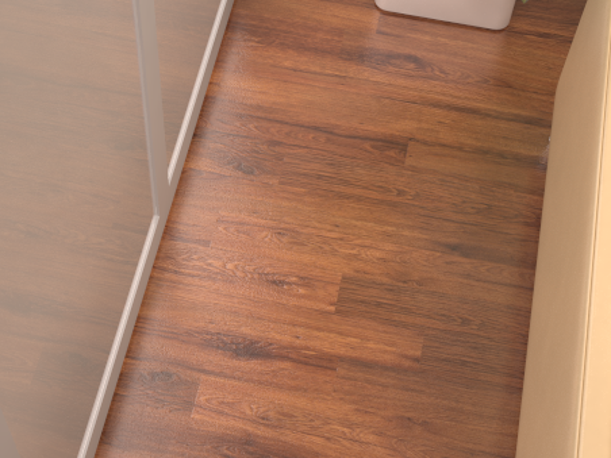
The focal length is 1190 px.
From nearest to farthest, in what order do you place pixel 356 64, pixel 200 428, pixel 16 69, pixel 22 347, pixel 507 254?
pixel 16 69, pixel 22 347, pixel 200 428, pixel 507 254, pixel 356 64

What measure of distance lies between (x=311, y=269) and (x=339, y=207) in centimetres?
22

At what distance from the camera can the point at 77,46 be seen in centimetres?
212

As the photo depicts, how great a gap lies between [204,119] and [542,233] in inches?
41.5

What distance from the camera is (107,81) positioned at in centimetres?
237

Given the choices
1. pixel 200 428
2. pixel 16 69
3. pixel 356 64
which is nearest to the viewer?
pixel 16 69

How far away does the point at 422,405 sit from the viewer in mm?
3026

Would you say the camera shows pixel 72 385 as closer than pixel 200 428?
Yes

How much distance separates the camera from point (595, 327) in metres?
2.26

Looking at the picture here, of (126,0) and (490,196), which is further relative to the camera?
(490,196)

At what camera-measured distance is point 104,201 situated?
2.54 metres

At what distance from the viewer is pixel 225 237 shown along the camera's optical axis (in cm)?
327

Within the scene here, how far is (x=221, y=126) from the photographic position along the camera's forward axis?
3.48 metres

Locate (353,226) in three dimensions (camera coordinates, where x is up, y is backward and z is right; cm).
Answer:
(1, -332, 13)

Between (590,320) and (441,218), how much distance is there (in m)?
1.10

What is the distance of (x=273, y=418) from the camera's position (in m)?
2.99

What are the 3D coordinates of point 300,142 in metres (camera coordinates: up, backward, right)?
(0.25, -3.47, -0.01)

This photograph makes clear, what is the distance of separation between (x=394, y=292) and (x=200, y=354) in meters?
0.55

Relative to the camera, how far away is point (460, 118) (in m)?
3.54

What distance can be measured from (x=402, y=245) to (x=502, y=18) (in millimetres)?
864

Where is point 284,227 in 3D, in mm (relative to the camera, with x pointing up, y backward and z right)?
(3, -3302, -59)

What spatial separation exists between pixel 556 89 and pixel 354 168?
1.97 ft

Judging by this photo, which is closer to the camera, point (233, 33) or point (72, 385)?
point (72, 385)
